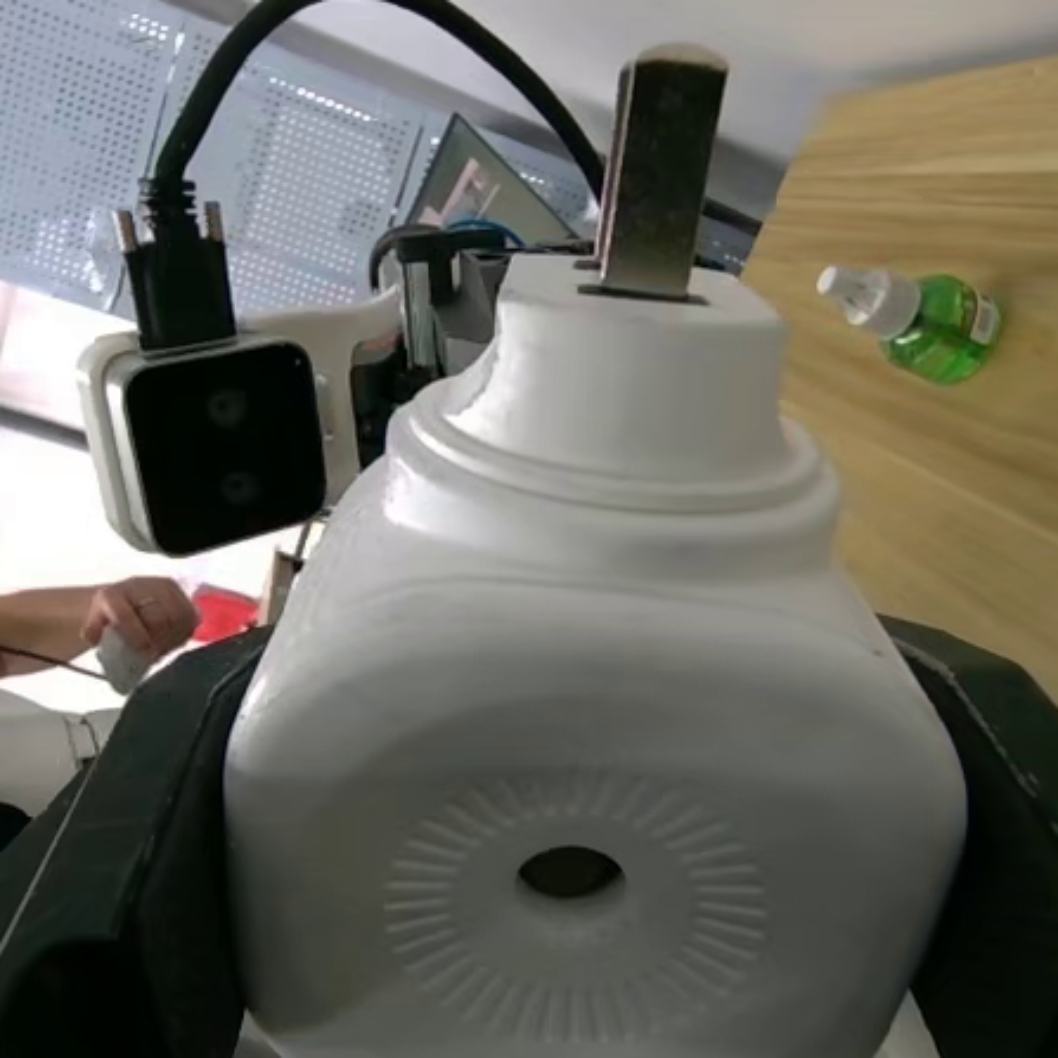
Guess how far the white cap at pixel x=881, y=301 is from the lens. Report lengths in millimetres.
The white cap at pixel x=881, y=301 sits about 416 millimetres away.
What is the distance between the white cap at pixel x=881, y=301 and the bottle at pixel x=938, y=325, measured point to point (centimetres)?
approx 2.8 centimetres
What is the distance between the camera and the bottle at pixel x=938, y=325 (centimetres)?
Its depth is about 41.6 centimetres.
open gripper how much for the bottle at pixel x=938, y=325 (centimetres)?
It measures about 3.6 centimetres.
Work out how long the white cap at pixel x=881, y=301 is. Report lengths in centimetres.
I'd say 4.6 centimetres.
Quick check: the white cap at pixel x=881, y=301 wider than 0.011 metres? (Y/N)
Y
